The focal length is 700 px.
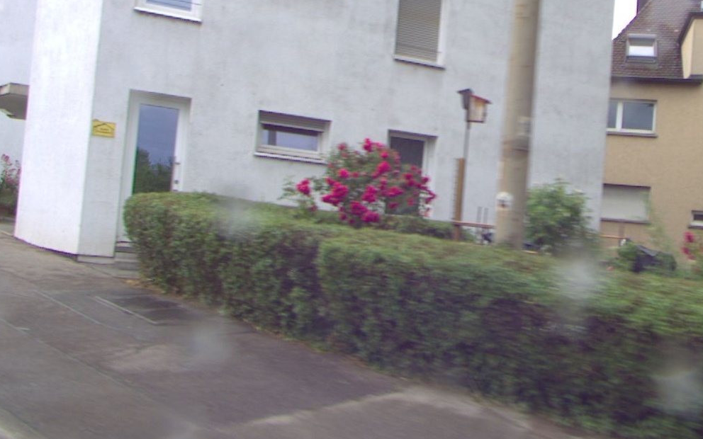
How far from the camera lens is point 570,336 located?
4.47 meters

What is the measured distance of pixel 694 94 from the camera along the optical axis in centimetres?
2308

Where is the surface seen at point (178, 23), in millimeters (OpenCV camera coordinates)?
(-2517, -2819, 10861)

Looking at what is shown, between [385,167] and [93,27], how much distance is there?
5673 millimetres

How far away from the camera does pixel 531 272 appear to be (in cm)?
502

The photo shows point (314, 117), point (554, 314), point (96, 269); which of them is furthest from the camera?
point (314, 117)

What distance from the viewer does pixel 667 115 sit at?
2339cm

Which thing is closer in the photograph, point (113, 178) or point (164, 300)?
point (164, 300)

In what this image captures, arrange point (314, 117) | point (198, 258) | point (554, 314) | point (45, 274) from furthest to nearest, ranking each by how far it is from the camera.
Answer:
point (314, 117) → point (45, 274) → point (198, 258) → point (554, 314)

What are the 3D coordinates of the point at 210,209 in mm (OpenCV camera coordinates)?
(-1581, -118, 8290)

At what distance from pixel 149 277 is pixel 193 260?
1097mm

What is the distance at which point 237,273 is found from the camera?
7.20m

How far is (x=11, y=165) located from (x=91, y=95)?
1435 centimetres

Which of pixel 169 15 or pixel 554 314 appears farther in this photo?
pixel 169 15

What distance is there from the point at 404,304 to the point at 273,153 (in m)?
6.30

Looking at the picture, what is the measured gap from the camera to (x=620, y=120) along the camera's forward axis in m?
24.1

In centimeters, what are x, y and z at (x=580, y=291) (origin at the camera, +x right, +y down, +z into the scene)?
(156, 47, 460)

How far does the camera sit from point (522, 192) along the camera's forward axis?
566 centimetres

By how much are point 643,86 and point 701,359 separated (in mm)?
22135

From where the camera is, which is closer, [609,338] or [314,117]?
[609,338]

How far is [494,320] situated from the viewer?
502 centimetres

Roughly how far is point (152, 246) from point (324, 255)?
351cm

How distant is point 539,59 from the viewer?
5.70 metres
